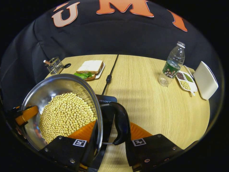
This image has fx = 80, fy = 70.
I'm trying to figure out how much farther back the induction cooktop seen at [106, 112] is than the surface at [122, 142]. Any idea, in inches?
Answer: Approx. 3.4in.
Next, the distance between the light wooden table seen at [151, 105] and the plated sandwich seen at [90, 69]. Measure in inches.
Answer: Approx. 10.8in.
What's the distance from my viewpoint to the light wooden table seen at [151, 105], in inches?
Answer: Approx. 9.2in.
What depth would a depth sensor at the camera report for the plated sandwich seen at [90, 69], in inches?
Answer: Approx. 11.5in.
Is the surface at [143, 120] nearer to the camera than the surface at [80, 66], or the other way round?
Answer: The surface at [143, 120].
how far away is the surface at [125, 130] from the camera in this shot
Measure in inches.
Answer: Approx. 3.6in.
